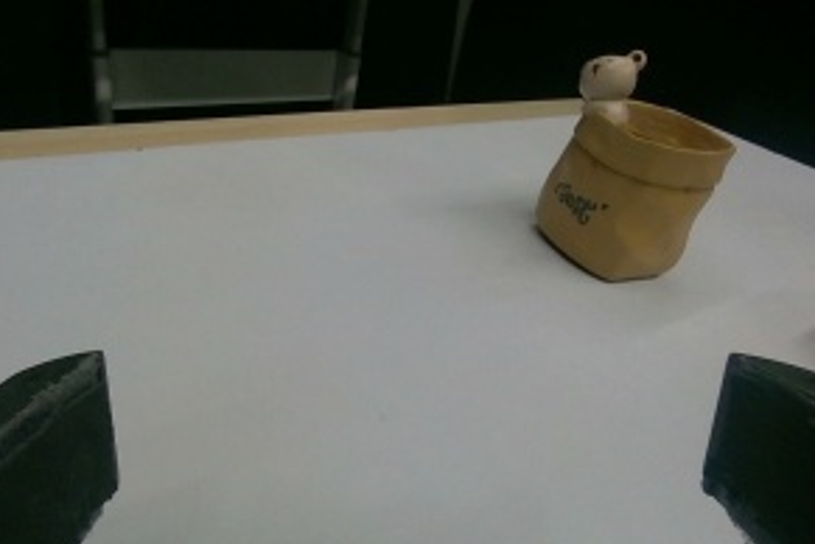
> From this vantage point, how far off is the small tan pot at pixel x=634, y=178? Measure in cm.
~30.0 cm
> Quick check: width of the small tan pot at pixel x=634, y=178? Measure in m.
~0.074 m
